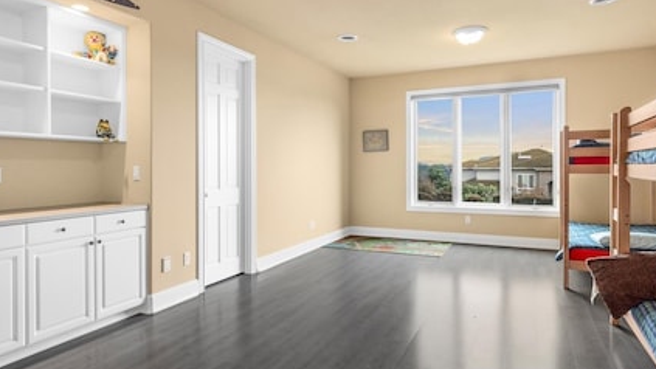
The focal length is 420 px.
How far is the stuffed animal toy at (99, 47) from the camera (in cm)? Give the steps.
Endpoints: (82, 42), (118, 51)
Actual span ≈ 30.2 cm
Apparent span = sqrt((118 - 82)^2 + (51 - 42)^2) = 37 px
Distance from the camera = focal length * actual span / apparent span = 420 * 30.2 / 37 = 342.8 cm
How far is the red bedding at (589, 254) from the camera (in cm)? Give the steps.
Endpoints: (568, 254), (609, 254)
Actual span ≈ 38.3 cm
Apparent span = 609 - 568 = 41 px
Distance from the camera = focal length * actual span / apparent span = 420 * 38.3 / 41 = 392.3 cm
